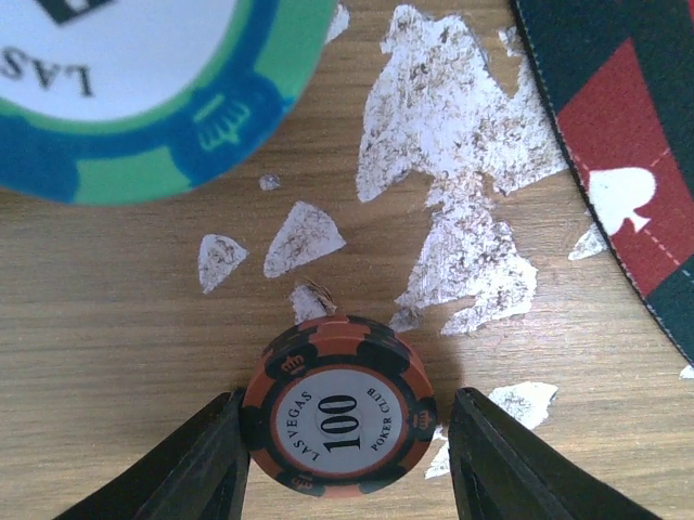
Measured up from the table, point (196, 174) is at 4.5 cm.
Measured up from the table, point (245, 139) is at 4.5 cm.
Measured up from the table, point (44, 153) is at 4.5 cm.
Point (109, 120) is 4.5 cm above the table.
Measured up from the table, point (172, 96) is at 4.5 cm.
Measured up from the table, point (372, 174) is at 0.0 cm.
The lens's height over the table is 8.1 cm.
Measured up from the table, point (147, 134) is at 4.5 cm.
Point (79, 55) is 4.5 cm above the table.
